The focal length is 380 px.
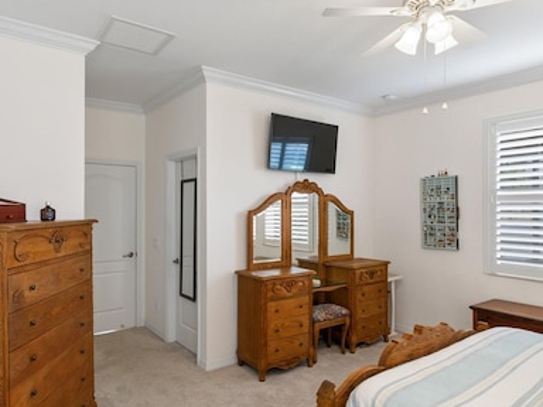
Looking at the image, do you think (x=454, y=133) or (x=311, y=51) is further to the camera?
(x=454, y=133)

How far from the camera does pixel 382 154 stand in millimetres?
4837

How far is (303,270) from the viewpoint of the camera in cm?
363

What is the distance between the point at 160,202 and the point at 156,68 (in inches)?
60.4

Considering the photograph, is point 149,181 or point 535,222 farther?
point 149,181

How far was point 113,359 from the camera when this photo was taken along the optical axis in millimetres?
3691

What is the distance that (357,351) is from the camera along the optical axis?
13.0ft

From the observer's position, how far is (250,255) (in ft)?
12.3

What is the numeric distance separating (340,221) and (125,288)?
2734 millimetres

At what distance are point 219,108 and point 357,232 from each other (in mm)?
2260

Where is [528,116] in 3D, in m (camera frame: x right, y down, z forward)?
(2.38, -0.80, 3.54)

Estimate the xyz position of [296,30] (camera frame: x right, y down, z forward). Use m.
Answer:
(0.18, -1.22, 2.73)

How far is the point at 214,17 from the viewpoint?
256cm

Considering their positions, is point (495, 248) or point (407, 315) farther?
point (407, 315)

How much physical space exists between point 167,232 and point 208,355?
1464 mm

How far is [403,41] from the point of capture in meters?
2.15

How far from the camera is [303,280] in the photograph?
357 cm

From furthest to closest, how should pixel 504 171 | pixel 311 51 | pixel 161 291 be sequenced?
pixel 161 291 → pixel 504 171 → pixel 311 51

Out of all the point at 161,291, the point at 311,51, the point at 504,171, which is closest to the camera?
the point at 311,51

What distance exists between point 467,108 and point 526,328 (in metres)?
2.22

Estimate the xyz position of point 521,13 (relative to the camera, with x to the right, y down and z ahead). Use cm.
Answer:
(163, -123, 251)

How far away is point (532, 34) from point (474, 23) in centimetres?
53

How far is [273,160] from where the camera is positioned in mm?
3871
